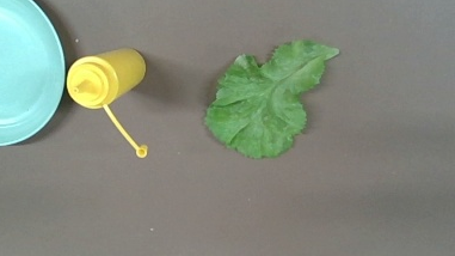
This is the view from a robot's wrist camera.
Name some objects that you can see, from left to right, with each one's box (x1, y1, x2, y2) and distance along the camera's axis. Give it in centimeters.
yellow squeeze bottle: [67, 49, 148, 158]; 40.4 cm
green leaf: [205, 41, 339, 158]; 54.7 cm

